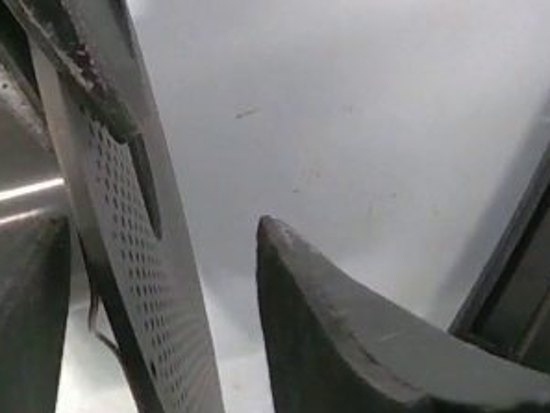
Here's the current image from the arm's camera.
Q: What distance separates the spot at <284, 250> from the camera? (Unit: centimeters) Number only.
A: 12.4
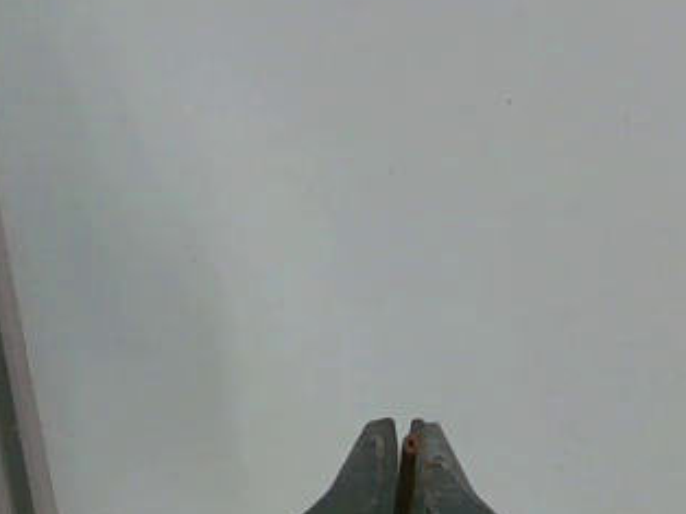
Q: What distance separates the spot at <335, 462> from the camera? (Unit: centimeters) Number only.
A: 28.3
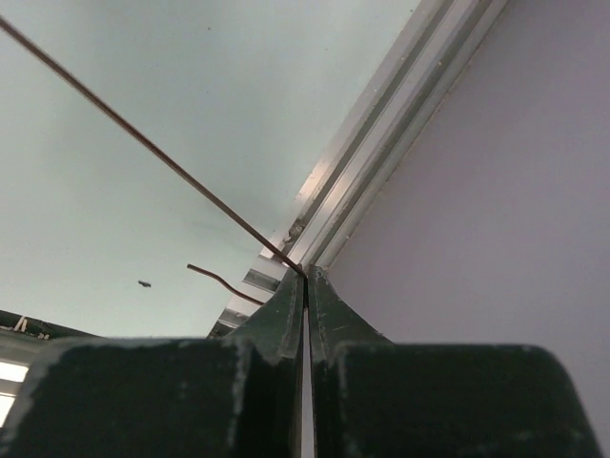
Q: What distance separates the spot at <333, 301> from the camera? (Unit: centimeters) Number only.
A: 10.4
